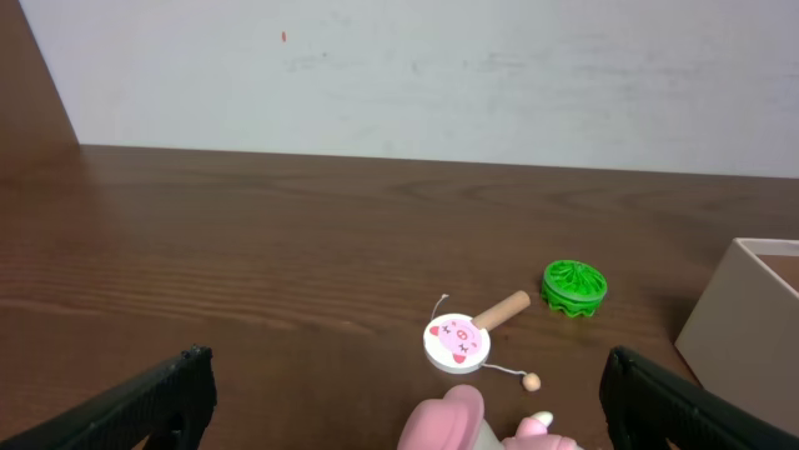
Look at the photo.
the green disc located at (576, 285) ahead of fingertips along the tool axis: 21 centimeters
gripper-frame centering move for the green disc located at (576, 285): 15 centimeters right, then 12 centimeters down
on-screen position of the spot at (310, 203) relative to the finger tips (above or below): above
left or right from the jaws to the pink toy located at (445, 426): right
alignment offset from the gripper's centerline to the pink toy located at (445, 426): 2 centimeters right, then 11 centimeters down
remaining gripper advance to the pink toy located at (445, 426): 7 centimeters
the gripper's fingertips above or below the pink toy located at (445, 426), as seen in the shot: above
